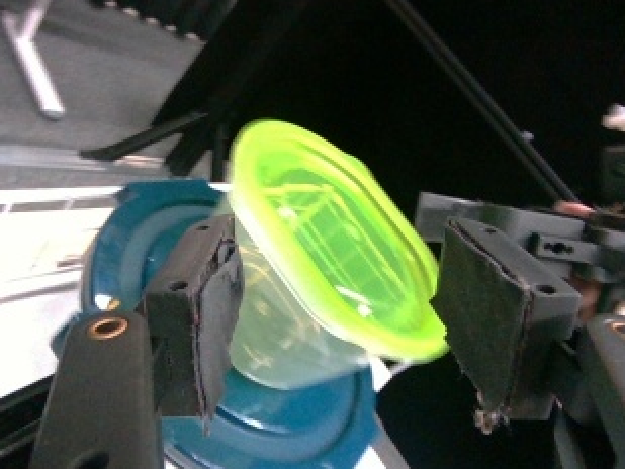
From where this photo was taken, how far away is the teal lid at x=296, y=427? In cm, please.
17.0 cm
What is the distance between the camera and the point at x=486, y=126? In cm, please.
108.6 cm
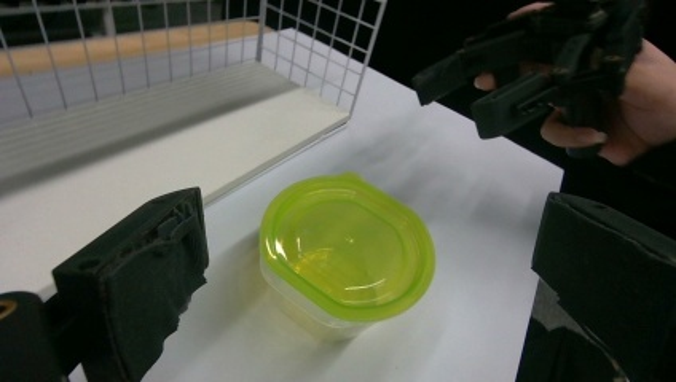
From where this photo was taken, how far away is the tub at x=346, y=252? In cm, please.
22.2 cm
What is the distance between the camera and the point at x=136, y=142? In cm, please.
28.3 cm
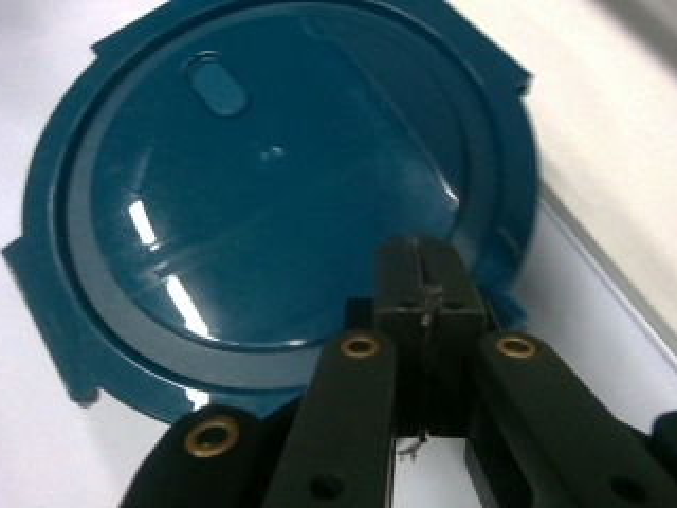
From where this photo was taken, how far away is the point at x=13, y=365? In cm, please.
19.2 cm
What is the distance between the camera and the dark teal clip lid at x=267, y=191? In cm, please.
12.3 cm
